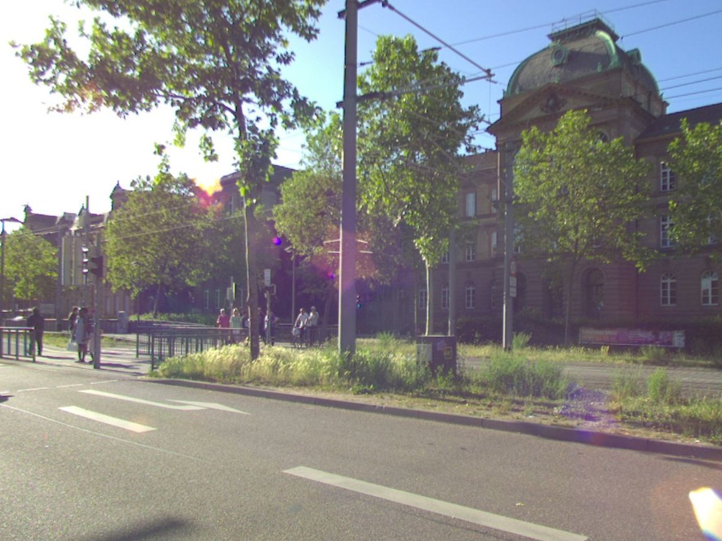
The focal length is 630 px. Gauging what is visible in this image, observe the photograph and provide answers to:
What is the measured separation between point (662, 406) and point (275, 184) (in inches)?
2477

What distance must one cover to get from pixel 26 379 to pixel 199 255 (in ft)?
123

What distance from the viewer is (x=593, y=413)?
8.01 m

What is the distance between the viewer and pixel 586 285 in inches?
2063

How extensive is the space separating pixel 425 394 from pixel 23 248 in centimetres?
5118

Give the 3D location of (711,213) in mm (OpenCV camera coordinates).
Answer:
(15075, -2381, 26855)

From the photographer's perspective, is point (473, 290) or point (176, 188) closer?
point (176, 188)

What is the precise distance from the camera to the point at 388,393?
10.5 metres

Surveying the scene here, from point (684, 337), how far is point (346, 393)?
2242 centimetres

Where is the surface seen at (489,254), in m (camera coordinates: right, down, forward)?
(12.81, -1.51, 62.89)

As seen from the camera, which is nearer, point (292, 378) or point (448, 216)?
point (292, 378)

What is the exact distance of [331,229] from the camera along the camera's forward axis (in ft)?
136

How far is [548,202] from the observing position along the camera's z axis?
100.0ft

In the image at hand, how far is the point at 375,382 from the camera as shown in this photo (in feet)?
36.0

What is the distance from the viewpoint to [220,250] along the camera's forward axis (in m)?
51.7

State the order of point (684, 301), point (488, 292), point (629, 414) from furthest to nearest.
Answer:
point (488, 292)
point (684, 301)
point (629, 414)

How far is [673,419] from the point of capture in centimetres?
728

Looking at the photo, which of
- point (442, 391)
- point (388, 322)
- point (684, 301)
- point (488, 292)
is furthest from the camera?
point (388, 322)

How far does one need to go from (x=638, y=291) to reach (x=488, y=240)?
15.7 metres

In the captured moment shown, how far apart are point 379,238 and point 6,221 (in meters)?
20.4

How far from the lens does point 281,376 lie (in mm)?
11936

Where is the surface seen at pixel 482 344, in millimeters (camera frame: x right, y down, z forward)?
(6711, 3938, 34536)

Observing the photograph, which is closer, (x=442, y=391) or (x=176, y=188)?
(x=442, y=391)
